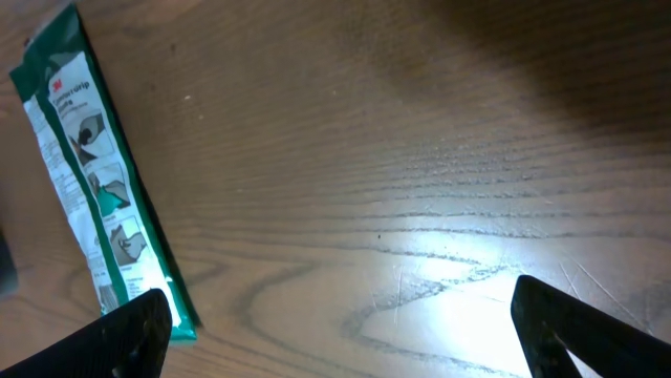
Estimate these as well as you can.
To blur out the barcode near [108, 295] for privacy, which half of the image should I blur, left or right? Left
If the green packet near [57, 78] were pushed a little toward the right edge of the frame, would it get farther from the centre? No
